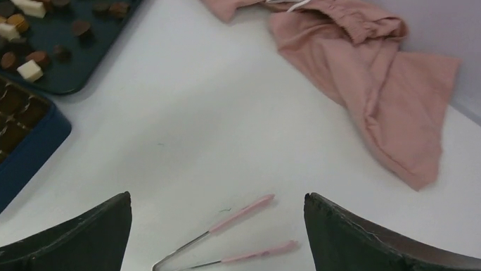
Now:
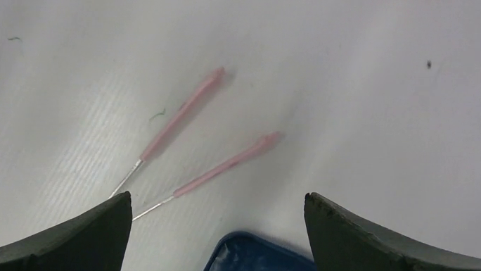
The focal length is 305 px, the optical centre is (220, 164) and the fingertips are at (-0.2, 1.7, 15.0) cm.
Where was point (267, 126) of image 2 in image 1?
[292, 236]
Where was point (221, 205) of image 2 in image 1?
out of view
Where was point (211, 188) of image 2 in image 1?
[245, 266]
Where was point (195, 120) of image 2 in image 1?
[248, 219]
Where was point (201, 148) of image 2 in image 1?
[247, 238]
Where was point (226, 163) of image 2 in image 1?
[261, 250]
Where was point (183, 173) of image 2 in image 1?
[231, 250]
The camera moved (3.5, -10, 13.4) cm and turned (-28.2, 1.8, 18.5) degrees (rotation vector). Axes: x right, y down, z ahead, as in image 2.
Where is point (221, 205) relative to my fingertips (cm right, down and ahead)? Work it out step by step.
Match in image 1: out of view, so can't triangulate
Depth ≈ 26.8 cm
Right of the camera = (x − centre x) × depth / focal length = (221 − 220) × 26.8 / 305 = 0.1 cm
Down from the camera = (y − centre y) × depth / focal length = (205 − 164) × 26.8 / 305 = 3.6 cm
Offset = (right, down, depth) − fingertips = (0.1, 3.6, 26.8) − (-0.2, 1.7, 15.0) = (0.3, 1.9, 11.8) cm
Would the fingertips close on that exact spot? no
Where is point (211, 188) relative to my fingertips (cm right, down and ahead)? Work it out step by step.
Match in image 1: (245, 266)
Lens distortion: small
With the camera's turn undone = (245, 266) rotated by (28.2, -1.8, -18.5) degrees = (241, 103)
Parallax in y = 103 − 188 = -85 px
Pixels from centre = 103 − 164 = -61 px
Depth = (focal length × move down − pixels from centre × move ahead) / parallax = (305 × (-10) − (-61) × 13.4) / (-85) = (-3050 − (-817.4)) / (-85) = -2232.6 / (-85) = 26.3 cm
Right of the camera = (x − centre x) × depth / focal length = (211 − 220) × 26.3 / 305 = -0.8 cm
Down from the camera = (y − centre y) × depth / focal length = (188 − 164) × 26.3 / 305 = 2.1 cm
Offset = (right, down, depth) − fingertips = (-0.8, 2.1, 26.3) − (-0.2, 1.7, 15.0) = (-0.6, 0.4, 11.3) cm
Would the fingertips close on that exact spot? no
